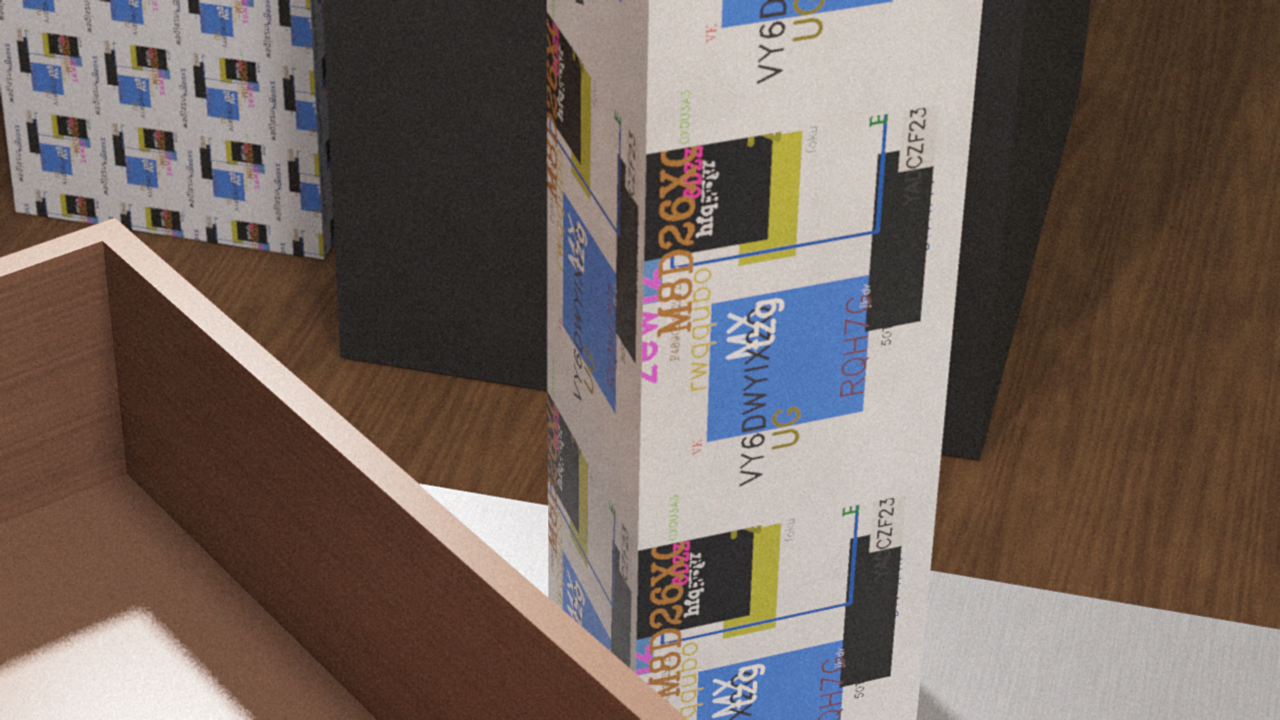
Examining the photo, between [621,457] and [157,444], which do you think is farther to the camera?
[157,444]

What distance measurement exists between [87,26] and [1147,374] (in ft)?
3.096

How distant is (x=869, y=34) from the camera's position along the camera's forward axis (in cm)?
57.7

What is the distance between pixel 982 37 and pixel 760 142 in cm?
158.7

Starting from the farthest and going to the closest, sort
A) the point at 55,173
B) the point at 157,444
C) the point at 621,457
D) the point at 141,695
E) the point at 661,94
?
the point at 55,173
the point at 157,444
the point at 141,695
the point at 621,457
the point at 661,94

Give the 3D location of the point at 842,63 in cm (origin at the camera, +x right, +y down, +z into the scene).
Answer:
(4.0, -5.8, 57.9)

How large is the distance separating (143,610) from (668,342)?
0.188 meters

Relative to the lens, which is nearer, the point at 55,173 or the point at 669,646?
the point at 669,646

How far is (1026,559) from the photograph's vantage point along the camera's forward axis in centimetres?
225.2

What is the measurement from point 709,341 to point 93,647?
19.5 cm

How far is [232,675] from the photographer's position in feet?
2.309

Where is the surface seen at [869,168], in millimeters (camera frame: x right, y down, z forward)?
(46, -39, 595)

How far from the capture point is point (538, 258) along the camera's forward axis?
2.349 metres

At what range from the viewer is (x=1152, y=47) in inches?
115.47

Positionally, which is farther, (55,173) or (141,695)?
(55,173)

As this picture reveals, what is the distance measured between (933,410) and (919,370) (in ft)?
0.040

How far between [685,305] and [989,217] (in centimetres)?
164.8

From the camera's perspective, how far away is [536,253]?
7.698 ft

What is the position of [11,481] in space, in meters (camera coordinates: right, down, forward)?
(-0.159, 0.031, 0.747)

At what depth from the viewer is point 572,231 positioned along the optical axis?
635 millimetres

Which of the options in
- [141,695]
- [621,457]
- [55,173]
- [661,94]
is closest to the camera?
[661,94]

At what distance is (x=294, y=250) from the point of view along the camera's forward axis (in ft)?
8.470

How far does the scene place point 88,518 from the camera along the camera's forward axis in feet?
2.471
